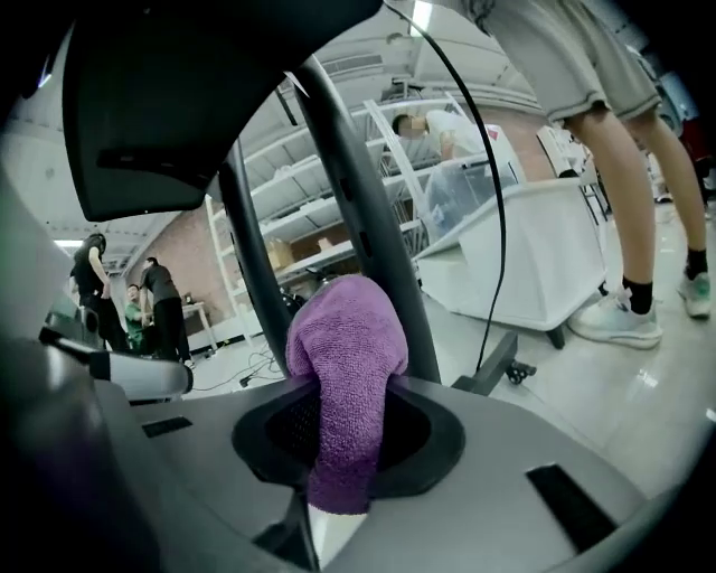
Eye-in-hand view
The camera is separated from the cloth near (346, 369) by 7 centimeters.
From the viewpoint of this photo, the slanted pole near (358, 212) is 14 centimeters away.
The point at (355, 322) has a depth from the camera of 9 centimeters.
Of the point at (472, 332) and the point at (303, 246), the lower depth value goes to the point at (472, 332).
